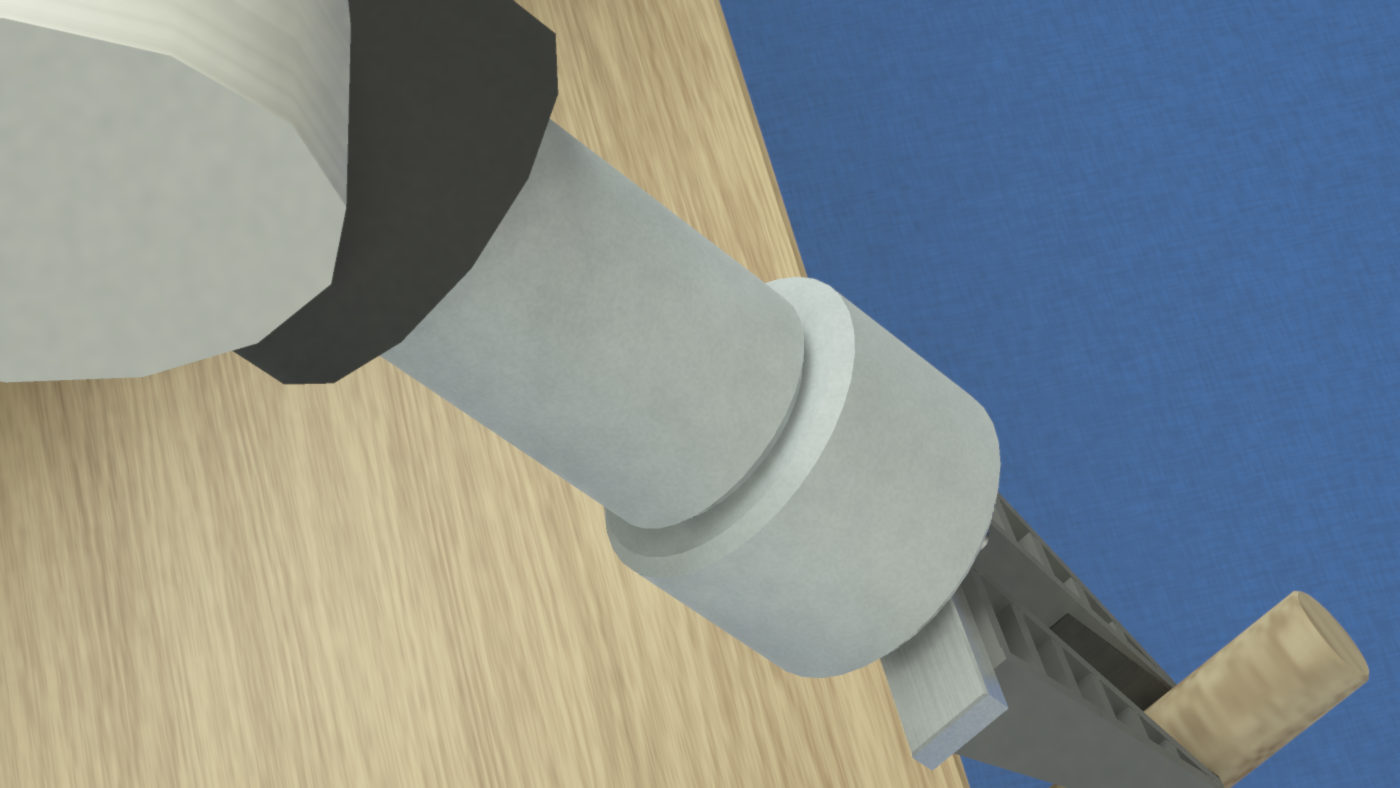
- What's the camera's distance to the surface at (210, 189)?
(a) 13.9 inches
(b) 6.9 inches
(c) 1.7 inches
(d) 3.4 inches
- a
- what is distance between the surface at (846, 542) and the surface at (155, 320)
(a) 2.4 inches
(b) 4.7 inches
- b
- If I'm looking through this camera, how far away is the surface at (1324, 177)?
(a) 105.3 inches
(b) 61.7 inches
- b
- what depth is the surface at (629, 283) at
(a) 29.2 inches
(b) 93.7 inches
(c) 16.3 inches
(d) 52.3 inches
- c
- What is the distance between the surface at (1324, 177) and the surface at (629, 283), measured point to point?
(a) 47.9 inches
(b) 25.2 inches
- a
- Between the surface at (487, 436) and the surface at (155, 320), which is further from where the shot was taken?
(a) the surface at (155, 320)
(b) the surface at (487, 436)
- b
